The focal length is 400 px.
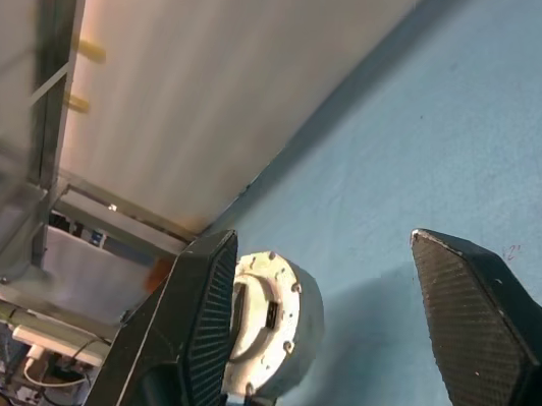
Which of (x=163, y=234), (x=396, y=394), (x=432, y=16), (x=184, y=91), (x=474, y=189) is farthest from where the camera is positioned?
(x=163, y=234)

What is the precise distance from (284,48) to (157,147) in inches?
14.41

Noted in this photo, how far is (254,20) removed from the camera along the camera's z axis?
0.591 m

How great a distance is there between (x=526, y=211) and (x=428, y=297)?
150 mm

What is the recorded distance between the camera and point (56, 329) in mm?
955

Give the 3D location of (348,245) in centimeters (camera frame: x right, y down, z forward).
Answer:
(6.9, 3.8, 35.7)

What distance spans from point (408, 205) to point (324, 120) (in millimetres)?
319

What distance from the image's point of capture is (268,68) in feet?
2.118

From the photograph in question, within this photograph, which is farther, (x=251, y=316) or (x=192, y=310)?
(x=251, y=316)

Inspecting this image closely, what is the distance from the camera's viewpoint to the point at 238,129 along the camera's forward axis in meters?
0.759

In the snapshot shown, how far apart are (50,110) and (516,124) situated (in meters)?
0.788

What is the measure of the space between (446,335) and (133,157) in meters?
0.873

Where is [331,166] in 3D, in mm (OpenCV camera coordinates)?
(74, -44, 491)

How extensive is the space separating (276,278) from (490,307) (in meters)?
0.189

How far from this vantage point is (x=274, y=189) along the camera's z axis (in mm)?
667

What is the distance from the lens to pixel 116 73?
72.1 cm

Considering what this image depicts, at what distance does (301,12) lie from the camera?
56.4cm

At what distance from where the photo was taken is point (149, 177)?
922 millimetres

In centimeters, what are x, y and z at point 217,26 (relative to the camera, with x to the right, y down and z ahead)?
(-8.2, -26.9, 61.2)

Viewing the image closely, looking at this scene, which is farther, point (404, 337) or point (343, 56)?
point (343, 56)

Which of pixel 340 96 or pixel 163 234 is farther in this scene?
pixel 163 234

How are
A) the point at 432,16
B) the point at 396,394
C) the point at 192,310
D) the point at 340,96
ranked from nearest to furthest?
the point at 192,310, the point at 396,394, the point at 432,16, the point at 340,96

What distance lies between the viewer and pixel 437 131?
319mm
